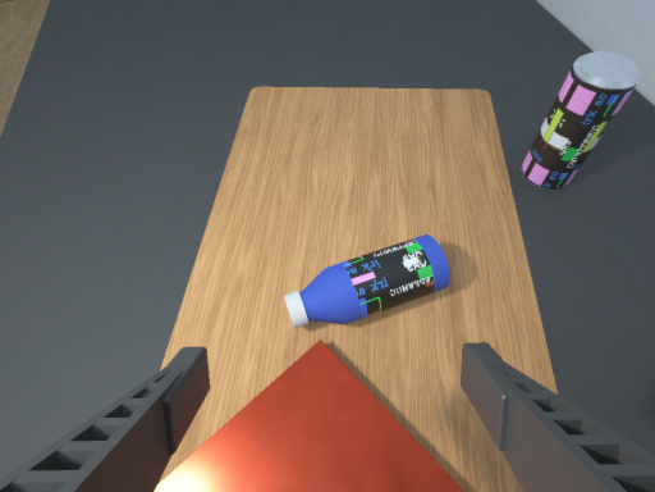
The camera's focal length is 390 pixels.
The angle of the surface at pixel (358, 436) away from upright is 90 deg.
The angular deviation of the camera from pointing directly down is 34 deg.
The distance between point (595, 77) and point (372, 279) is 25.5cm.
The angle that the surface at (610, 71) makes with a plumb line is 90 deg.
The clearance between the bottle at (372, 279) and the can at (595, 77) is 16.3cm.
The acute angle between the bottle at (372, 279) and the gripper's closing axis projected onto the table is 19 deg.
